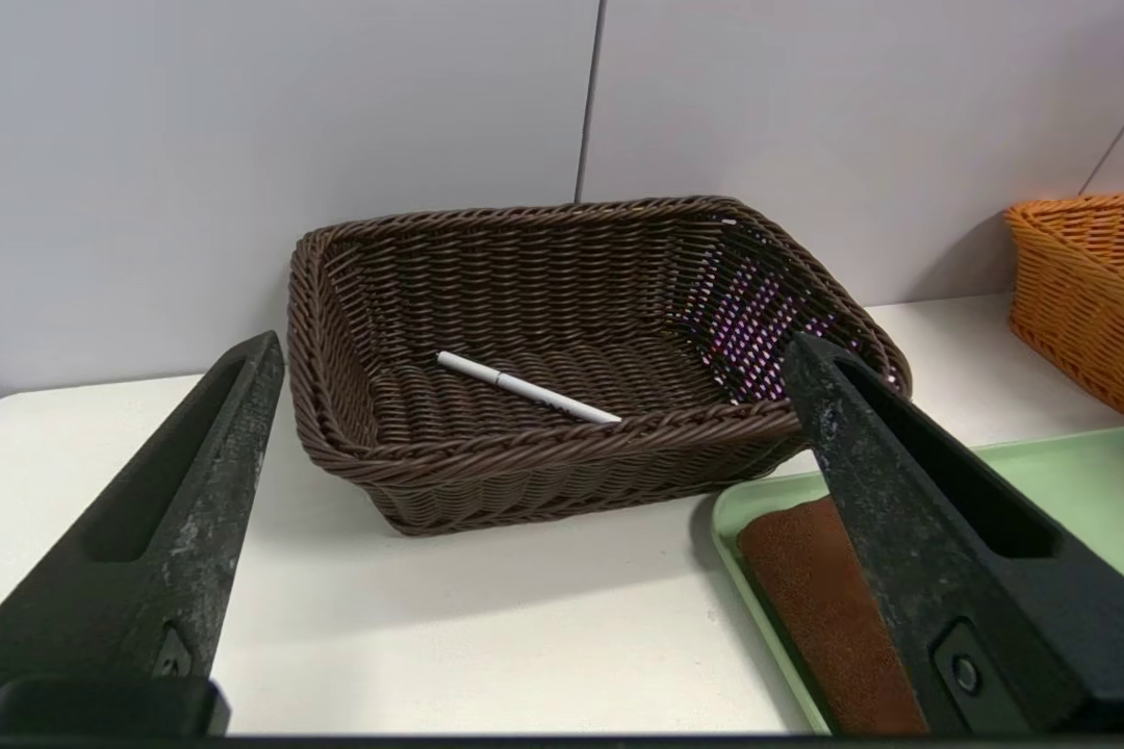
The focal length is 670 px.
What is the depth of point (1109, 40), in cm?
43.7
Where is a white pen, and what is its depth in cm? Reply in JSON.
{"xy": [525, 388], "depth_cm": 42.9}
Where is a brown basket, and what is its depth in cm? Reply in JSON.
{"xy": [582, 458], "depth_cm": 29.0}
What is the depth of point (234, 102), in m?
0.357
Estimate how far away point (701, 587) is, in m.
0.344
